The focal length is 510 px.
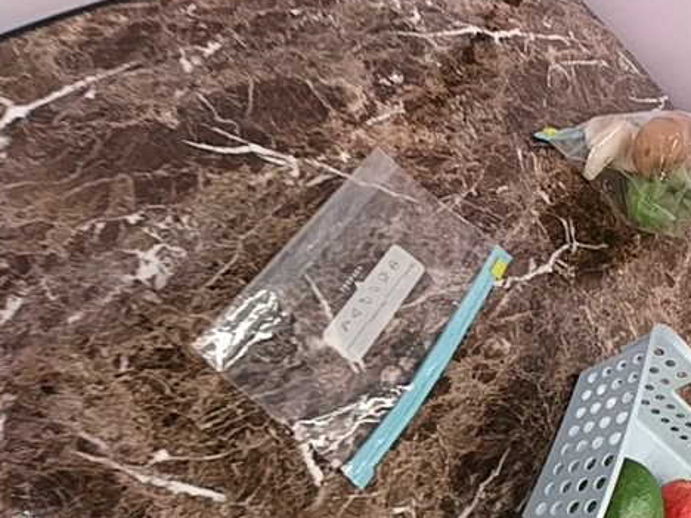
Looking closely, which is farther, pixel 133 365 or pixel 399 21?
pixel 399 21

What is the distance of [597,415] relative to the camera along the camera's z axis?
0.288 meters

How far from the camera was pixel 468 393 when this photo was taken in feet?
1.049

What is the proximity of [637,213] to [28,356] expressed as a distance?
18.64 inches

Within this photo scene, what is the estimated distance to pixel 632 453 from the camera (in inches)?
13.37

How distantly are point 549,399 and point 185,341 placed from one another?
254mm

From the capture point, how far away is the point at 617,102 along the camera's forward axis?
1.776 feet

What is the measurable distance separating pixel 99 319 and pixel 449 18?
1.465ft

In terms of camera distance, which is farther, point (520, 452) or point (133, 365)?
point (520, 452)

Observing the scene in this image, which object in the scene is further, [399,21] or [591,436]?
[399,21]

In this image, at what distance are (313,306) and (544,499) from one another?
0.632 ft

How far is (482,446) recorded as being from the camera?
1.007ft

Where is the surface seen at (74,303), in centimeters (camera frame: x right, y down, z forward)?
(-15.7, 2.5, 26.4)

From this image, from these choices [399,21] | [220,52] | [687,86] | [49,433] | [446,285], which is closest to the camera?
[49,433]

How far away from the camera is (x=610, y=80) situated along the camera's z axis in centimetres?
55.8

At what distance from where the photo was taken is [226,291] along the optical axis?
297mm

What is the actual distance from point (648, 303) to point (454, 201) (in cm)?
21.9

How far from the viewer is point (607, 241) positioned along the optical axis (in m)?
0.425

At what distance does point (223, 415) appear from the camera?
267 millimetres

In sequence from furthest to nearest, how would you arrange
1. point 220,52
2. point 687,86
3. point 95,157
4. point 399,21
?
point 687,86 → point 399,21 → point 220,52 → point 95,157

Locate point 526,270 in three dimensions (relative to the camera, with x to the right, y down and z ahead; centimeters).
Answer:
(14.0, 0.8, 37.7)

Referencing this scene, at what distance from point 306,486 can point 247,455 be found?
0.038 metres

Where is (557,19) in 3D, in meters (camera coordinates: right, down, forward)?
(0.282, -0.314, 0.579)
